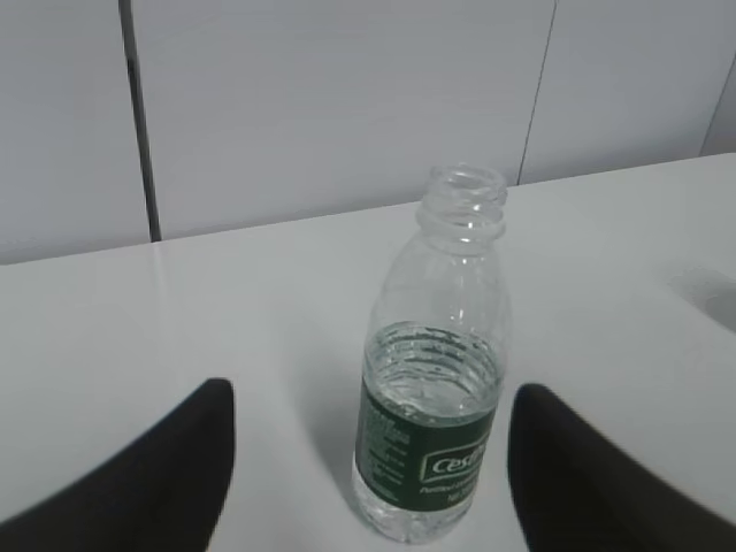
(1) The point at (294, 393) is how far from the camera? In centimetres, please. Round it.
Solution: 34 cm
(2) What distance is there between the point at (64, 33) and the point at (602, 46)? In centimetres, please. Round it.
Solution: 52 cm
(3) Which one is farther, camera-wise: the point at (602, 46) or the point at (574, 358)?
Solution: the point at (602, 46)
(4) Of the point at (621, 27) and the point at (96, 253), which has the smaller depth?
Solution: the point at (96, 253)
